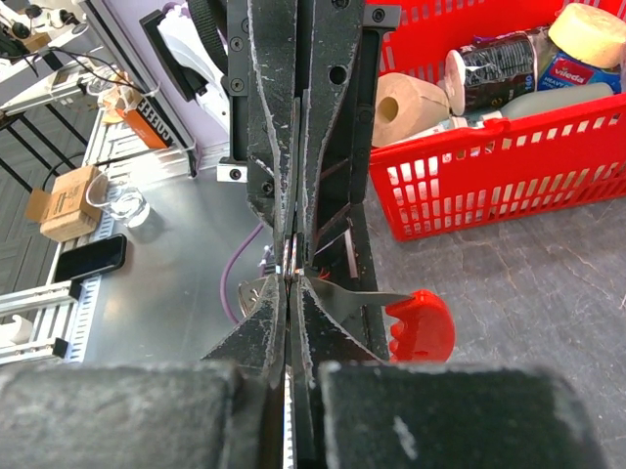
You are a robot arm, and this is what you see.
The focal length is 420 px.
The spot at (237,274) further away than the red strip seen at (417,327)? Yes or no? yes
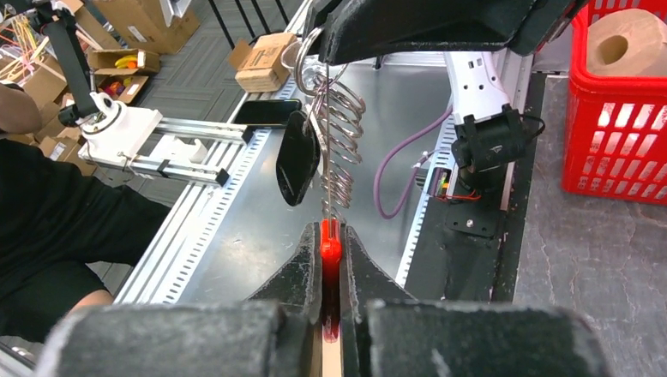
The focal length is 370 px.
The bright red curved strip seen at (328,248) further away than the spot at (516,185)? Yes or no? no
